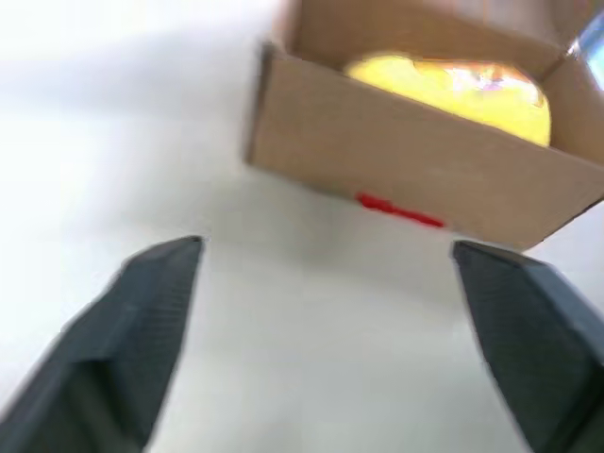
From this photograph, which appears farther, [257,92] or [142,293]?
[257,92]

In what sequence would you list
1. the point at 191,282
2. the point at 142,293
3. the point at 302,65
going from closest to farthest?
1. the point at 142,293
2. the point at 191,282
3. the point at 302,65

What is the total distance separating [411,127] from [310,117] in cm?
4.0

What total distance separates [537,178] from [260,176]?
4.77 inches

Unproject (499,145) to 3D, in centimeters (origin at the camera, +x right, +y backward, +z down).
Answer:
(7.9, -14.7, -3.3)

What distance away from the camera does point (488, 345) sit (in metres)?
0.080

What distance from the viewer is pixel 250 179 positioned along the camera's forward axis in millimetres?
174

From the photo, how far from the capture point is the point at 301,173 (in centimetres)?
17.6

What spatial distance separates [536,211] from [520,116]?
0.046m

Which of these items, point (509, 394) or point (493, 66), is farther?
point (493, 66)

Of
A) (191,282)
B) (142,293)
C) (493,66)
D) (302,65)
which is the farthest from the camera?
(493,66)

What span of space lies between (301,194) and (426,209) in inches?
2.45

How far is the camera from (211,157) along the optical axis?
177 mm

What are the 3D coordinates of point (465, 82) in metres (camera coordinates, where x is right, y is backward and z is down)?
(0.080, -0.181, -0.072)

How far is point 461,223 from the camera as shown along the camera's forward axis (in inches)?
7.34

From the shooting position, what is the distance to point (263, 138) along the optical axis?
0.163 m

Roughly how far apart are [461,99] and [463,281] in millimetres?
115

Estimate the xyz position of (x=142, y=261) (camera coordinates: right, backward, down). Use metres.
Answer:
(-0.032, -0.074, 0.007)

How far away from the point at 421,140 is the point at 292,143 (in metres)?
0.054

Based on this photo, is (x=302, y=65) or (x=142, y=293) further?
(x=302, y=65)

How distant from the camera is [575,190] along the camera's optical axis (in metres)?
0.158

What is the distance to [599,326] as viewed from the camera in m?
0.061

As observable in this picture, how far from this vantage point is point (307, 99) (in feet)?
0.472
